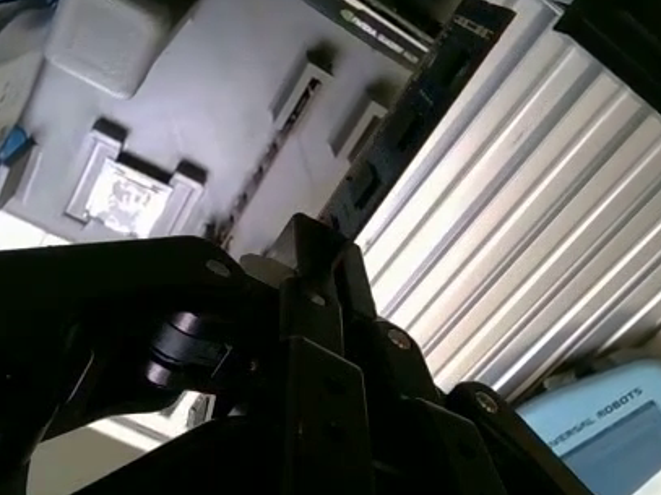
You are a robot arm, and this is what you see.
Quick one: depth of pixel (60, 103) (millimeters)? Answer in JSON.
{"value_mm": 322}

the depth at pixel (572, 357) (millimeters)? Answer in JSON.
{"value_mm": 433}

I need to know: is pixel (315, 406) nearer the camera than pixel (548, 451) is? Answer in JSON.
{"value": true}

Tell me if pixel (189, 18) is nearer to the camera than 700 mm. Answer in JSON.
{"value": true}

